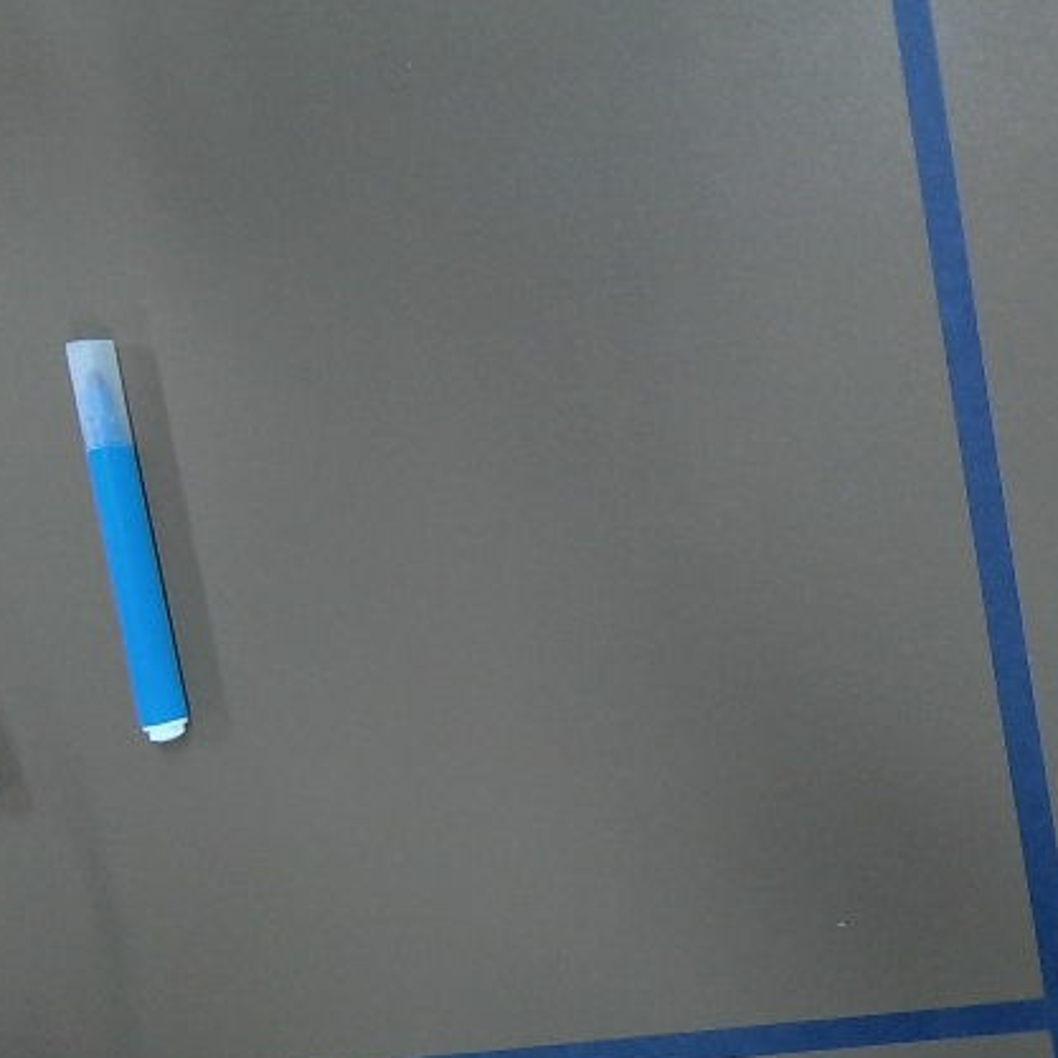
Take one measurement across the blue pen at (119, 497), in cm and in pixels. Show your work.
Real size ≈ 13.3 cm
Opposite edges: (88, 341), (168, 739)
Size in pixels = √((168 − 88)² + (739 − 341)²) = 406 px
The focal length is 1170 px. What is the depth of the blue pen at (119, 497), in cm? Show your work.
Distance = focal length × real size / size in pixels = 1170 × 13.3 / 406 = 38.3 cm
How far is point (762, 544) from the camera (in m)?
0.356
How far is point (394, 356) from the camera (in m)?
0.373
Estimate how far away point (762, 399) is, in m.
0.353
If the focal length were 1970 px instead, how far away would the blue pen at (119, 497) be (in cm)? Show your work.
Distance = focal length × real size / size in pixels = 1970 × 13.3 / 406 = 64.5 cm
